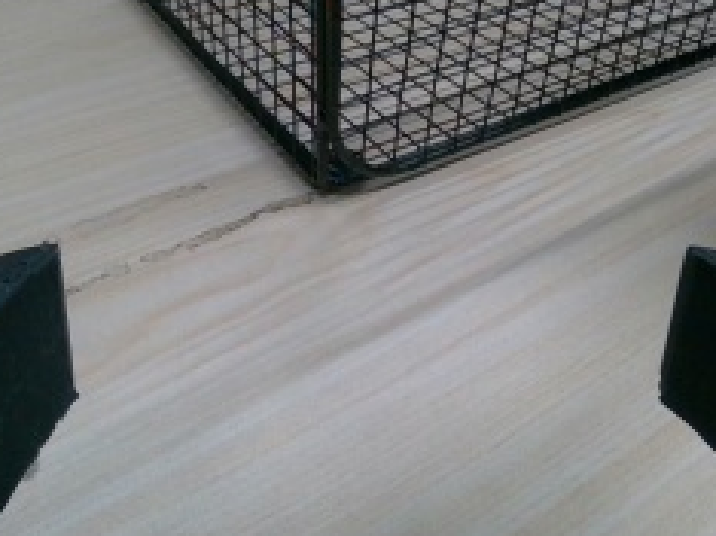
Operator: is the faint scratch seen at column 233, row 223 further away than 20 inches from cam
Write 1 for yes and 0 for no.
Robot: 0
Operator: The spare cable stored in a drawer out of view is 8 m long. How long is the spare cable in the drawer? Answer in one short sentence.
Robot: The spare cable is 8 m long.
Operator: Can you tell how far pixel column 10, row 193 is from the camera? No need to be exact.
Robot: 8 inches
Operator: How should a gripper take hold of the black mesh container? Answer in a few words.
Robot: Gently, by its rim or frame.
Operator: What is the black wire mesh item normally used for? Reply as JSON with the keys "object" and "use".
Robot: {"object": "black wire mesh basket", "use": "holding and storing small items"}
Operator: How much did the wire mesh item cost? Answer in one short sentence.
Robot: I can't tell its price from the photo.
